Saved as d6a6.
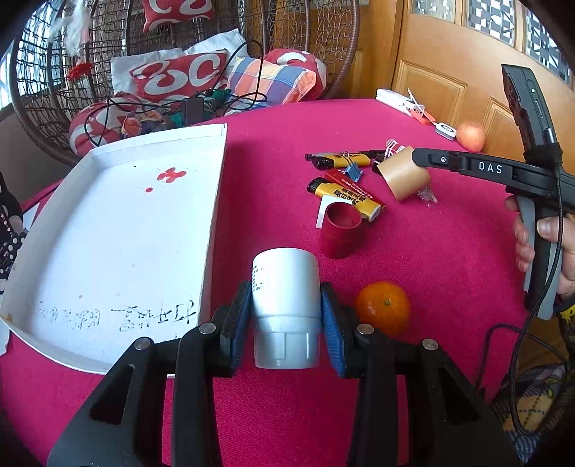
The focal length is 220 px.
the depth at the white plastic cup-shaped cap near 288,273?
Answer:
approximately 103 millimetres
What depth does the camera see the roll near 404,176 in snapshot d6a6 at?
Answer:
approximately 201 millimetres
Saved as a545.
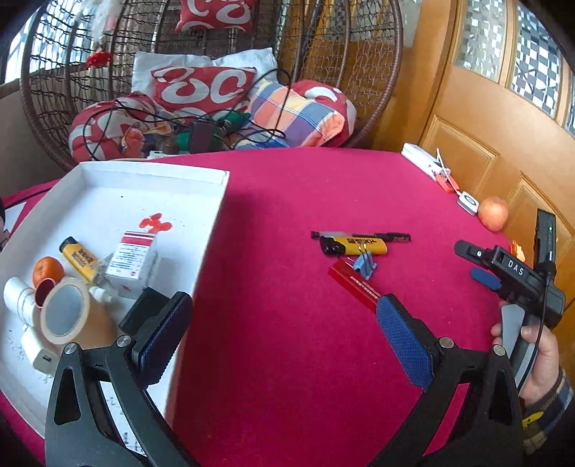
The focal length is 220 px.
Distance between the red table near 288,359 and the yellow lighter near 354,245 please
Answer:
approximately 137 millimetres
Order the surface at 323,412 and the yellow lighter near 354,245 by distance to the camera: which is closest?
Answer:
the surface at 323,412
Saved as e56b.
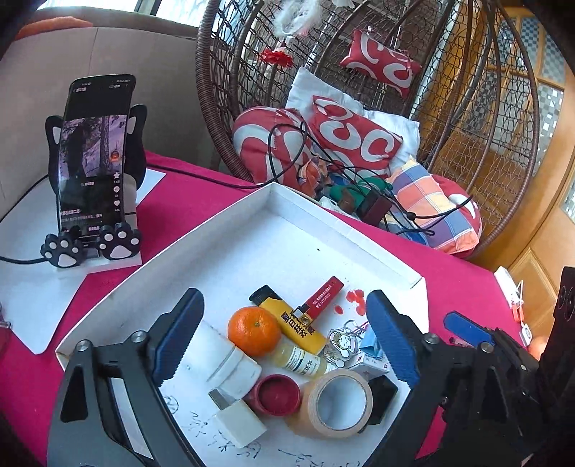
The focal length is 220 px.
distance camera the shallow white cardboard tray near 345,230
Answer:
approximately 278 millimetres
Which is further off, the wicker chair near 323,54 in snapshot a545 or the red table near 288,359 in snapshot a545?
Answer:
the wicker chair
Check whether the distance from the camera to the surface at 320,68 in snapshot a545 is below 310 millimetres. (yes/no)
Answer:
no
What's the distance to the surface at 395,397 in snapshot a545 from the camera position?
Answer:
approximately 128 millimetres
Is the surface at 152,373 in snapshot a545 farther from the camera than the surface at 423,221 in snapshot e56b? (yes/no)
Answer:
no
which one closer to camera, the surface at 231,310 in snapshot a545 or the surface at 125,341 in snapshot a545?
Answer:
the surface at 125,341 in snapshot a545
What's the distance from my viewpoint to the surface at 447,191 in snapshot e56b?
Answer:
approximately 491 millimetres
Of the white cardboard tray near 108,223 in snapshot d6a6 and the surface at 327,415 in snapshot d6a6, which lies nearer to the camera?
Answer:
the surface at 327,415 in snapshot d6a6
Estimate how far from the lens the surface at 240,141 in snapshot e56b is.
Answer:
approximately 352 millimetres
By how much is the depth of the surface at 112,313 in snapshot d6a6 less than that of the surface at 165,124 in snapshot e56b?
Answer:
365 millimetres
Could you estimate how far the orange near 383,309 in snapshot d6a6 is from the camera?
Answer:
approximately 125 millimetres
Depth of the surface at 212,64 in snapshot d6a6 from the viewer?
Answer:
approximately 606 millimetres
